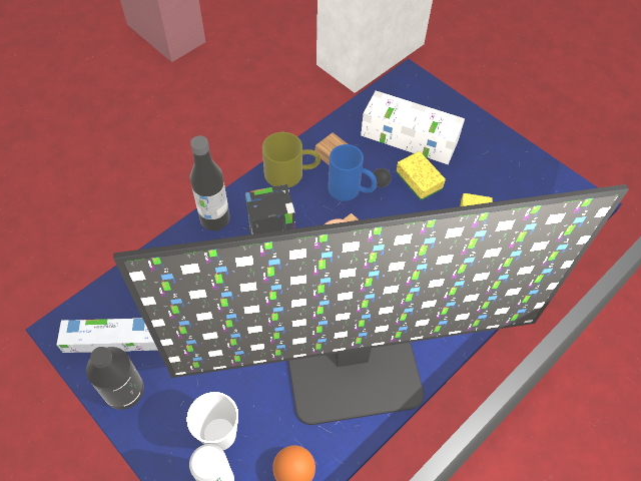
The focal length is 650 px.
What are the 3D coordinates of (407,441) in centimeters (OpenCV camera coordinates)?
(23.8, 55.2, 179.6)

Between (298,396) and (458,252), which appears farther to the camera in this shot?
(298,396)

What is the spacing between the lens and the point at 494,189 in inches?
53.34

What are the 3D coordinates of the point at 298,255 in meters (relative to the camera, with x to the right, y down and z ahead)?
(-0.026, 0.017, 0.770)

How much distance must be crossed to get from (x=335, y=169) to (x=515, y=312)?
438mm

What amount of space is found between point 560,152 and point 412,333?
157.5 cm

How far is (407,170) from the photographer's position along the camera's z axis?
4.370 feet

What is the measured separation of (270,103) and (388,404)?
1.607 m

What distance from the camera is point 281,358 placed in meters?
1.029

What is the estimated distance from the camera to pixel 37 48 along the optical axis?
102.43 inches

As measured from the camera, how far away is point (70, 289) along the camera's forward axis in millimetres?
2023

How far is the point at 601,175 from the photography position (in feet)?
7.564

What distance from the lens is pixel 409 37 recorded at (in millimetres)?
2521

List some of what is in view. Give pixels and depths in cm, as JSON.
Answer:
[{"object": "bottle", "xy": [208, 187], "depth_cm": 117.0}, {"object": "monitor", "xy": [361, 294], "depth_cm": 88.5}, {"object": "ball", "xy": [293, 464], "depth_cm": 98.6}, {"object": "sponge", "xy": [420, 175], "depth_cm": 132.6}]

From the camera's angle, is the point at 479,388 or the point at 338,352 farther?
the point at 479,388

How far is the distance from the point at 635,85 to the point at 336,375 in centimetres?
203.0

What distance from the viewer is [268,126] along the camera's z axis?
2400 mm
